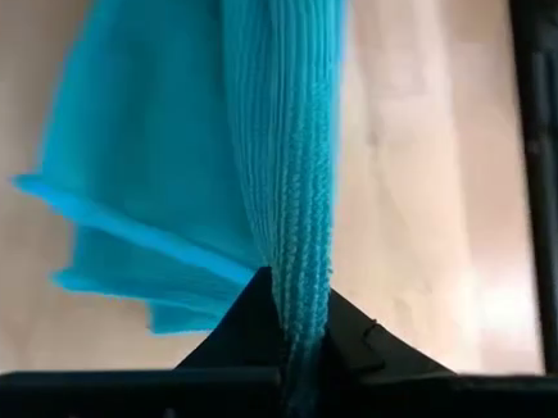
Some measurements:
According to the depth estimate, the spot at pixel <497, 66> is 20 centimetres from the camera.
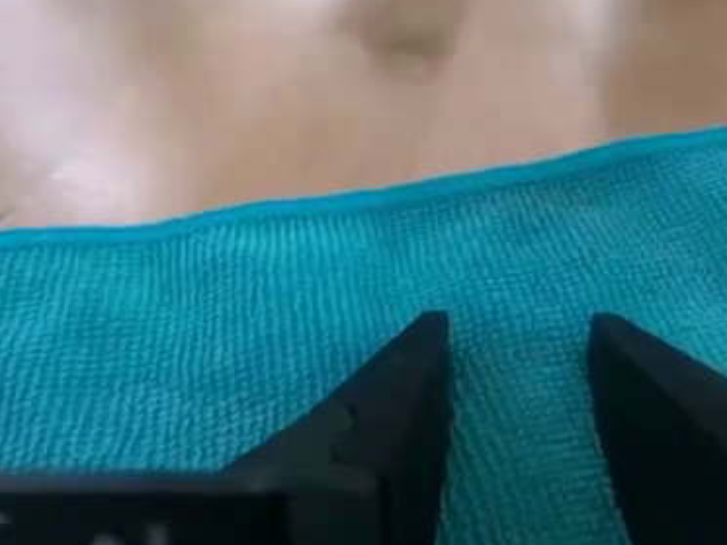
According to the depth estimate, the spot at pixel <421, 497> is 8 centimetres from the camera.
